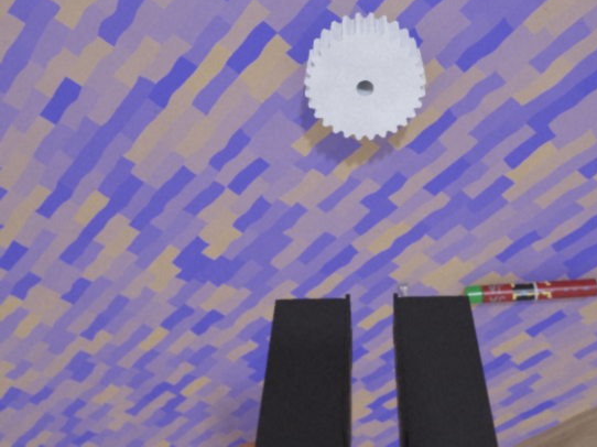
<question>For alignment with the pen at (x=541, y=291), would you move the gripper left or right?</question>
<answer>right</answer>
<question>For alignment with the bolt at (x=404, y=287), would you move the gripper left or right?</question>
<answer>right</answer>
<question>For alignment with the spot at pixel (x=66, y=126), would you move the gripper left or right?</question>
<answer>left</answer>
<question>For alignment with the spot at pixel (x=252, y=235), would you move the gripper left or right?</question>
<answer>left</answer>
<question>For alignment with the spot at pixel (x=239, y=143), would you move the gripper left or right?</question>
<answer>left</answer>
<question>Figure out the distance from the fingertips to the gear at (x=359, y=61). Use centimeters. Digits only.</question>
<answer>14.7</answer>
